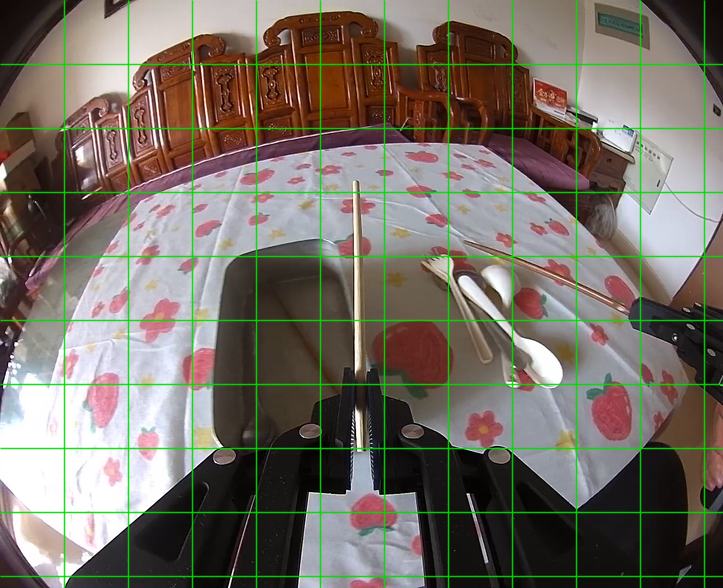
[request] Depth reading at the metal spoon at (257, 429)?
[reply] Seen from the camera, the metal spoon at (257, 429) lies at a depth of 21.0 cm.
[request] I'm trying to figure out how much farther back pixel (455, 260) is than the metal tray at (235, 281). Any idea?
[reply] Seen from the camera, pixel (455, 260) lies further off than the metal tray at (235, 281) by about 6.3 cm.
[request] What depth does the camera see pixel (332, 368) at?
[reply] From where the picture was taken, pixel (332, 368) is about 25.3 cm away.
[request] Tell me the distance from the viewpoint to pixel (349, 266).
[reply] The depth of pixel (349, 266) is 33.5 cm.
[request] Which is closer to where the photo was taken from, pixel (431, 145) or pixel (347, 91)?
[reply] Comparing how far pixel (431, 145) and pixel (347, 91) are from the camera, the nearer is pixel (431, 145).
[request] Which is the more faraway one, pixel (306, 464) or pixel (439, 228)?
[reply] Of pixel (306, 464) and pixel (439, 228), the more distant from the viewpoint is pixel (439, 228).
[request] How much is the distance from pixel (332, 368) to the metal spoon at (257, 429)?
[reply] The distance of pixel (332, 368) from the metal spoon at (257, 429) is about 8.9 cm.
